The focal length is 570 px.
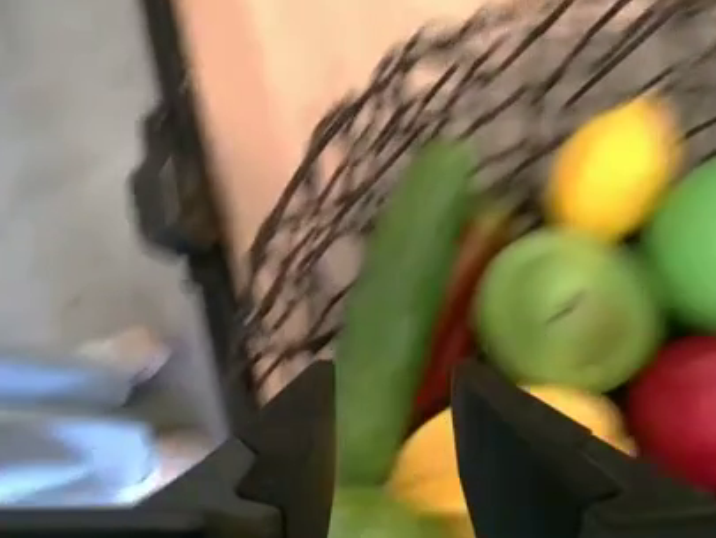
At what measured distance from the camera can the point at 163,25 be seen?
1.317 feet

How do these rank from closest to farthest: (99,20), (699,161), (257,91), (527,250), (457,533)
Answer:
(457,533)
(527,250)
(699,161)
(257,91)
(99,20)

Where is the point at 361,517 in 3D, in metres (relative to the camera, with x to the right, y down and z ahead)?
(0.001, 0.086, 0.196)

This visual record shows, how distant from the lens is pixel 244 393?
1.085 feet

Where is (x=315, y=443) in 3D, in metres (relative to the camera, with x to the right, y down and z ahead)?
(-0.005, 0.022, 0.071)

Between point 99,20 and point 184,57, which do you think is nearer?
point 184,57

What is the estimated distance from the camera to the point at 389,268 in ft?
0.83

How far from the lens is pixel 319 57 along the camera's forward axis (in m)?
0.37

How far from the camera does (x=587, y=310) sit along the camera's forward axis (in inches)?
8.44

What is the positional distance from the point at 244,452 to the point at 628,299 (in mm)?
191

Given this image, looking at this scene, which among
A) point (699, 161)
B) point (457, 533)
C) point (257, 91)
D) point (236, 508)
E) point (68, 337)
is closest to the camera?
point (236, 508)

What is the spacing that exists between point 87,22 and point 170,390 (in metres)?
0.98

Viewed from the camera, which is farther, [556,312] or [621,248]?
[621,248]

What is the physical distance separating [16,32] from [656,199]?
1.76m

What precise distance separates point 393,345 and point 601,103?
0.19 m

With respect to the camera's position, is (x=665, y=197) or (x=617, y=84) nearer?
(x=665, y=197)

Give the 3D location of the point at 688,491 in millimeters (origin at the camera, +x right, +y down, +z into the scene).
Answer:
(35, 24, 60)

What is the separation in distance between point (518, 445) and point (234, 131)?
1.094ft

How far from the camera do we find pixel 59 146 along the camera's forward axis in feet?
4.64

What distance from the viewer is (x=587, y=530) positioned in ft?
0.20

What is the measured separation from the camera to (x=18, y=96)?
4.864 ft

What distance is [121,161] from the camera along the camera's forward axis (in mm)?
1352

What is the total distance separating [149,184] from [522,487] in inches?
11.19
